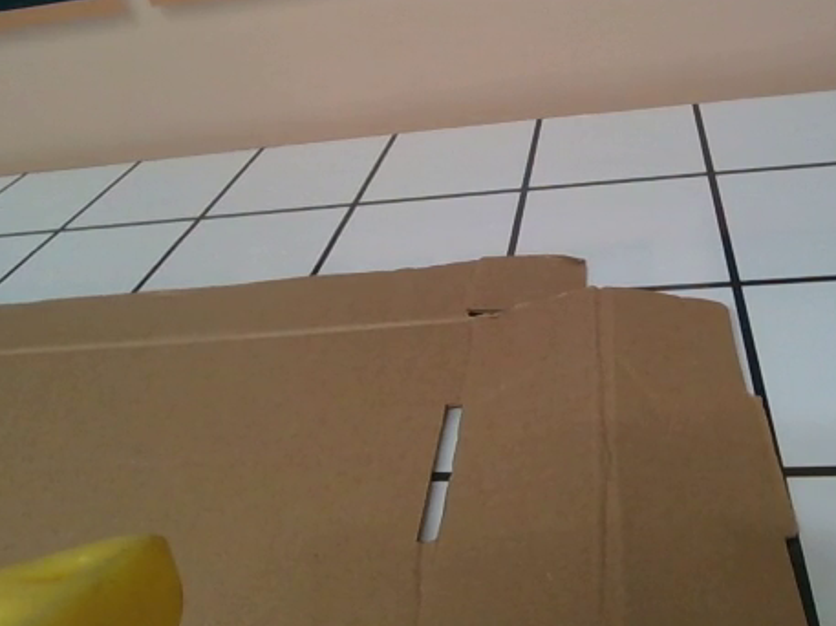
| the cardboard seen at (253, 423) forward offset from the jaw tips along the gripper's pointing direction | 0.159 meters |
